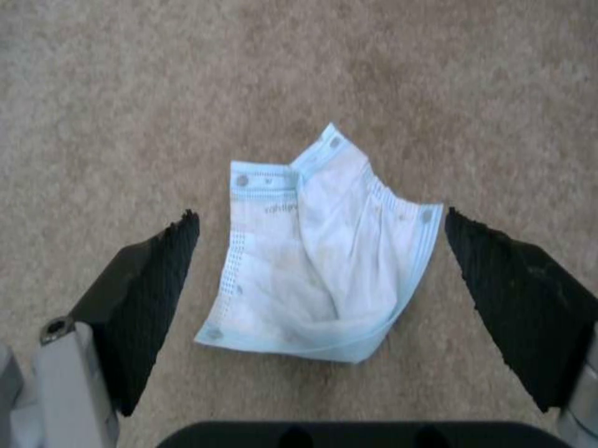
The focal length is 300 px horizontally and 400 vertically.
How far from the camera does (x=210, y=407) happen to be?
0.160 meters

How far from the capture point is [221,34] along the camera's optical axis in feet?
0.769

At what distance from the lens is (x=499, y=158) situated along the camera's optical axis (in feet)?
0.672

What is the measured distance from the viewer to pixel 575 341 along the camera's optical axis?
0.070m

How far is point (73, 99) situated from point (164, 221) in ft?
0.353

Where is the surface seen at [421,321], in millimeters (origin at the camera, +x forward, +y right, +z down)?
(170, 69, 43)

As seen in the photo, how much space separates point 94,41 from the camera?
234mm

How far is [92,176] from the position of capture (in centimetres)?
20.6

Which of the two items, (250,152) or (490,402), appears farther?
(250,152)

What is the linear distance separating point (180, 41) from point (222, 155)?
0.274ft

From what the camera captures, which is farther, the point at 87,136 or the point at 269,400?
the point at 87,136

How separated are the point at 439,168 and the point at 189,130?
0.571ft

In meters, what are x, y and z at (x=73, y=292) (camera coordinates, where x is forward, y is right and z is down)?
(0.183, -0.137, 0.033)

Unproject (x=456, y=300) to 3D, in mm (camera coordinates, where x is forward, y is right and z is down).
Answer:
(174, 91, 35)

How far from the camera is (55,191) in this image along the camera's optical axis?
204 mm

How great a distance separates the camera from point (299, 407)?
157mm

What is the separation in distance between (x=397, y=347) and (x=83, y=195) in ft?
0.695

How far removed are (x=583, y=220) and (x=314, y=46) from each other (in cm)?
19.9

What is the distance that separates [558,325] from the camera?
73mm

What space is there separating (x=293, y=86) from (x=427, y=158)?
10.3 cm
